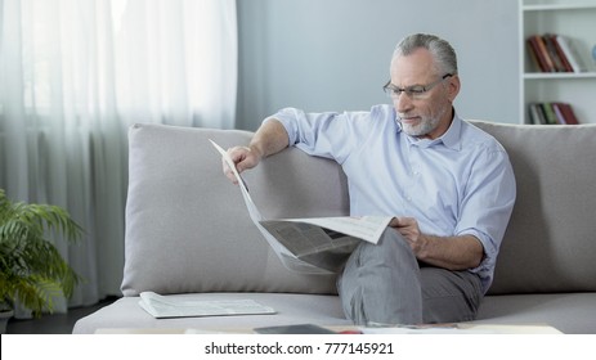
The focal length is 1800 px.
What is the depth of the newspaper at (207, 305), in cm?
400.0
